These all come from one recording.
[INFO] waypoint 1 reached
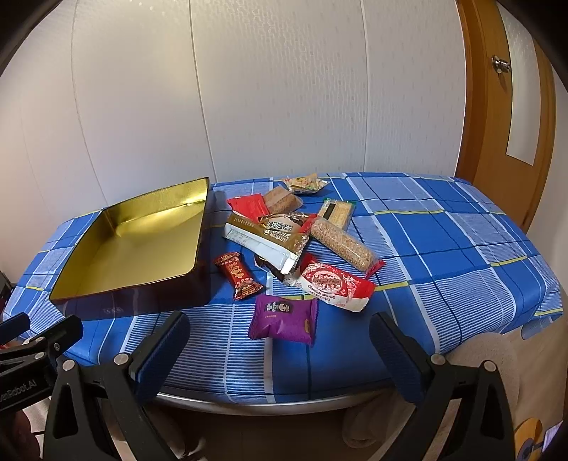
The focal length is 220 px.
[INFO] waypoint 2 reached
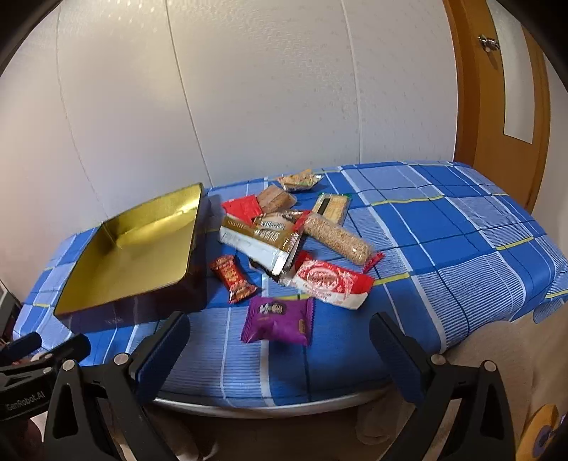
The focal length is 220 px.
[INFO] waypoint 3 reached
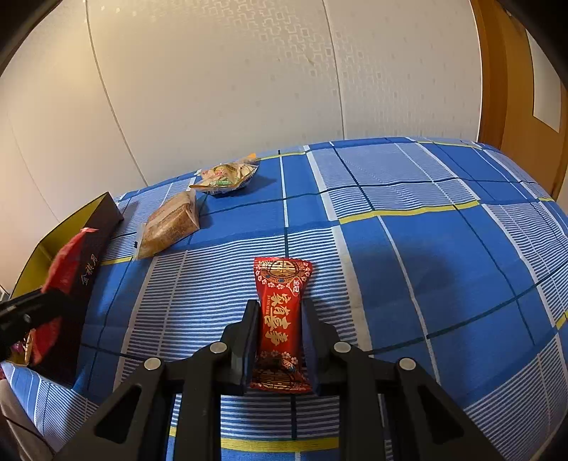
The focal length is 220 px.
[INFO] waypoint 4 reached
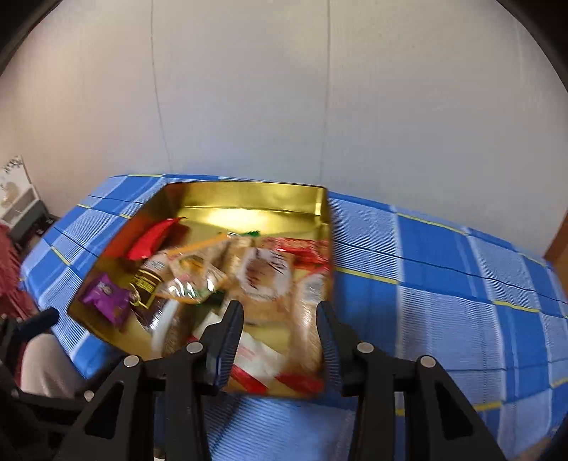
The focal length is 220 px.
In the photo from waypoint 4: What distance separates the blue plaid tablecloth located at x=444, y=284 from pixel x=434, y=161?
Estimated: 0.238 m.
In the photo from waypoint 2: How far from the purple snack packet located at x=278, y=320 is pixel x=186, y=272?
About 0.106 m apart.
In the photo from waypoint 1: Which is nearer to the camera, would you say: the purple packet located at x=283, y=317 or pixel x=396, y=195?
The purple packet located at x=283, y=317 is closer to the camera.
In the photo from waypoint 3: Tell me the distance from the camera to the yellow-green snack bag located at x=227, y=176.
That's 0.224 m.
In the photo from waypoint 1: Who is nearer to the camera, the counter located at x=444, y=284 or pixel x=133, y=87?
The counter located at x=444, y=284, by the look of it.
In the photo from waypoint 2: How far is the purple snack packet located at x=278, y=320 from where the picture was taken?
About 0.180 m.
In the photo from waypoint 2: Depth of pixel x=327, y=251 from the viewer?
Somewhere near 0.272 m.
